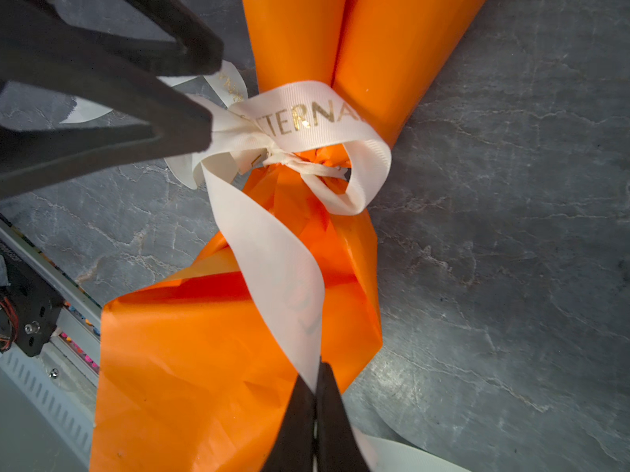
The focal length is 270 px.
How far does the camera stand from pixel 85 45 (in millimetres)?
62

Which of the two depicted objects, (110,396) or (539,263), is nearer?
(110,396)

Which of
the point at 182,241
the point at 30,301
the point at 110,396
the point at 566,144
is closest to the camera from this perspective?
the point at 110,396

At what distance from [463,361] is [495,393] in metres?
0.03

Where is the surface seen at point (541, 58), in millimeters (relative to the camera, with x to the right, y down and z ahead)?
(137, -101, 158)

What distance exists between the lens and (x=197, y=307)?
5.02 inches

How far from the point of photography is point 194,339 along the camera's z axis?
0.425 feet

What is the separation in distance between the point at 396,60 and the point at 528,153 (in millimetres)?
110

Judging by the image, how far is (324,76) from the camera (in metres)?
0.11

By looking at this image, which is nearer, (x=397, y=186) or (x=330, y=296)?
(x=330, y=296)

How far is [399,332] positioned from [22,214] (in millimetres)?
410

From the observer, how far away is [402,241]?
7.23 inches

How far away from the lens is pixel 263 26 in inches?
3.75

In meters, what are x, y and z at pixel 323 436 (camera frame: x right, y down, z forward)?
(0.002, 0.043, 0.063)

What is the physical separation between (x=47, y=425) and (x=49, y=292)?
0.442 feet

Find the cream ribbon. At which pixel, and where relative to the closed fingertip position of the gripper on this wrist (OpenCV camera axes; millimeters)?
(300, 118), offset (-5, -94, 14)

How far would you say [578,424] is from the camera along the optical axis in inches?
6.28

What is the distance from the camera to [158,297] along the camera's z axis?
124mm
